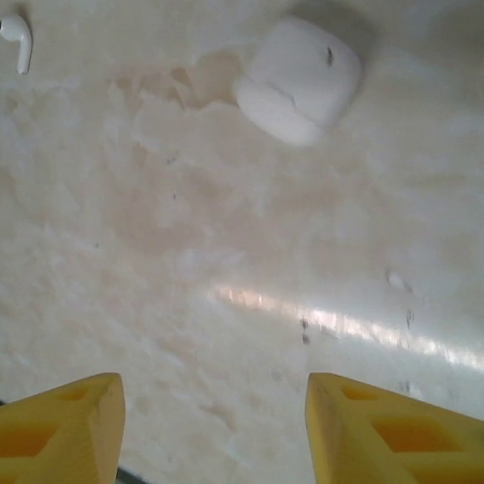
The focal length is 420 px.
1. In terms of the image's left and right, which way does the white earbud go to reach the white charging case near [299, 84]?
right
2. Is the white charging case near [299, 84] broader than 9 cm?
no
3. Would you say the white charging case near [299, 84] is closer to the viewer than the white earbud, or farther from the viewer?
closer
